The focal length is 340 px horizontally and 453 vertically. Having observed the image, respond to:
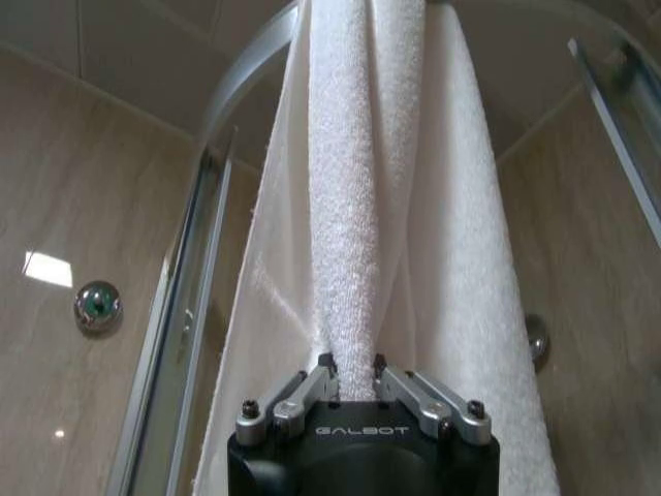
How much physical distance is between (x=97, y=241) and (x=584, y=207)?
3.962ft

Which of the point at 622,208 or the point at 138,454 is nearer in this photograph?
the point at 138,454

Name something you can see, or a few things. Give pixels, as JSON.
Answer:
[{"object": "hanging towel", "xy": [383, 207]}]

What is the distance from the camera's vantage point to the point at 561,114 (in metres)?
0.960

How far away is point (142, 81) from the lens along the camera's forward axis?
90.9cm

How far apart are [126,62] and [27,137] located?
26.6 cm

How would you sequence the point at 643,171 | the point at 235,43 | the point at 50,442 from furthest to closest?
the point at 235,43 → the point at 50,442 → the point at 643,171

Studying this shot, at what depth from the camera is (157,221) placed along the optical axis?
2.927 feet

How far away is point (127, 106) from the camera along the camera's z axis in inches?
37.62

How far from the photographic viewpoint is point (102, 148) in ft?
2.897

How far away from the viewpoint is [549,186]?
935 mm

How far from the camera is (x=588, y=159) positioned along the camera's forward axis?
2.856ft

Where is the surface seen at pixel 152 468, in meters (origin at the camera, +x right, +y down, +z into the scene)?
(-0.207, 0.181, 0.375)

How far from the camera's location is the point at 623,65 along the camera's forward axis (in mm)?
458

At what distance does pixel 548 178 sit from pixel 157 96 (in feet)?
3.656

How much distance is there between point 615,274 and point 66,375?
47.73 inches

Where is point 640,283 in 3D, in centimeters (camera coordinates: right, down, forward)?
(65.2, 4.8, 71.9)

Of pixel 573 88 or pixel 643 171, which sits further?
pixel 573 88
